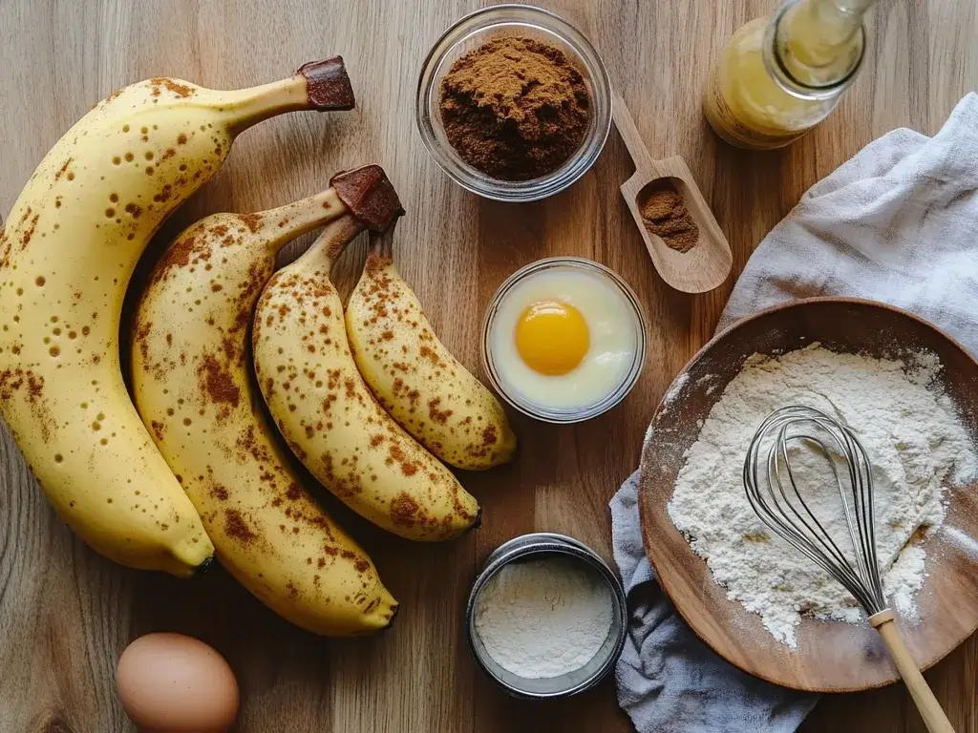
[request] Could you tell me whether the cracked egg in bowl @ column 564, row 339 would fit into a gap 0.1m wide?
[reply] yes
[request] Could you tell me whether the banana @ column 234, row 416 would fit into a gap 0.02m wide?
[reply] no
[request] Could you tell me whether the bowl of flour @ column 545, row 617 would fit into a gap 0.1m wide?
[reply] yes
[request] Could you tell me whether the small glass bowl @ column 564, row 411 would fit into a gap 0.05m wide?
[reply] no
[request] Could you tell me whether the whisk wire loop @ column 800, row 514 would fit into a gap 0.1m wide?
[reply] yes
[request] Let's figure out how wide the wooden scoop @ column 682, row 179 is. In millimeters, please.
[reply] Around 35mm across.
